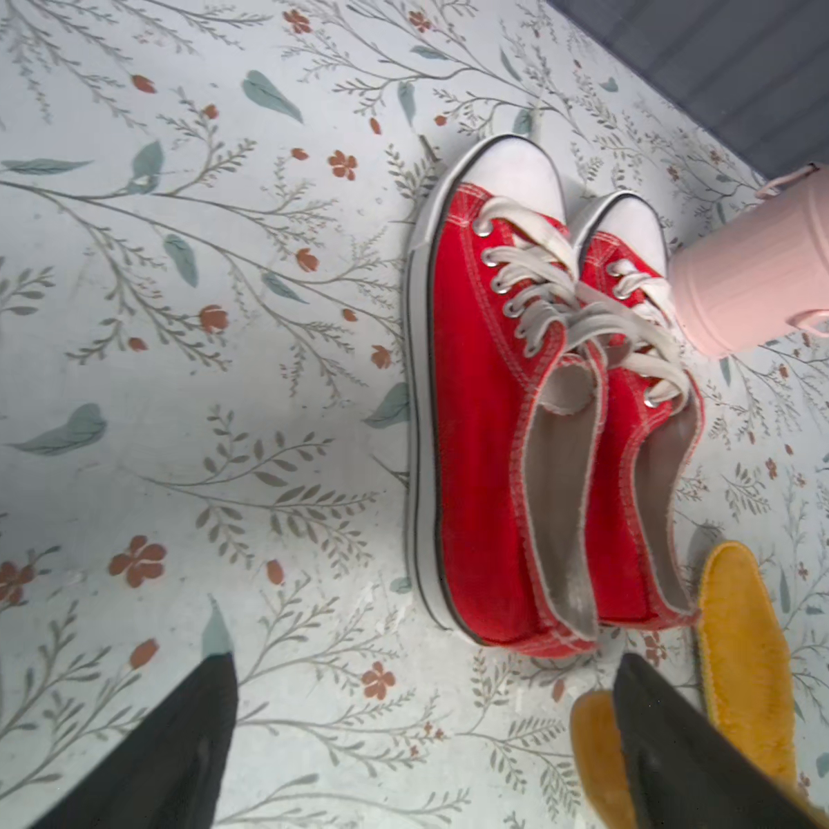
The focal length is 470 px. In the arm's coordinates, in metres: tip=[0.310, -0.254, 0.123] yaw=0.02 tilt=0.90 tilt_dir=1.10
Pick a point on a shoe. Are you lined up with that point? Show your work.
Shoe: at (653, 416)
Going straight down, the gripper lands at: (280, 624)
Error right in the image ≈ 0.155 m
Error up in the image ≈ 0.086 m
Image right, in the arm's axes = (cos(yaw), sin(yaw)) = (cos(0.02), sin(0.02)) = (1.000, 0.020)
Image up, in the arm's axes = (-sin(yaw), cos(yaw)) = (-0.020, 1.000)
Move = error right × image right + error up × image up = 0.155 × (1.000, 0.020) + 0.086 × (-0.020, 1.000) = (0.153, 0.089) m
New position = tip + move = (0.310, -0.254) + (0.153, 0.089) = (0.463, -0.165) m
Distance to move = √(0.153² + 0.089²) = 0.177 m
Lined up (within 0.02 m)? 0.177 ≥ 0.02, so no
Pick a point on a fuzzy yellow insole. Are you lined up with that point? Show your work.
Fuzzy yellow insole: at (745, 649)
Going straight down, the gripper lands at: (280, 624)
Error right in the image ≈ 0.292 m
Error up in the image ≈ -0.027 m
Image right, in the arm's axes = (cos(yaw), sin(yaw)) = (cos(0.02), sin(0.02)) = (1.000, 0.020)
Image up, in the arm's axes = (-sin(yaw), cos(yaw)) = (-0.020, 1.000)
Move = error right × image right + error up × image up = 0.292 × (1.000, 0.020) + (-0.027) × (-0.020, 1.000) = (0.293, -0.021) m
New position = tip + move = (0.310, -0.254) + (0.293, -0.021) = (0.603, -0.275) m
Distance to move = √(0.293² + (-0.021)²) = 0.294 m
Lined up (within 0.02 m)? 0.294 ≥ 0.02, so no
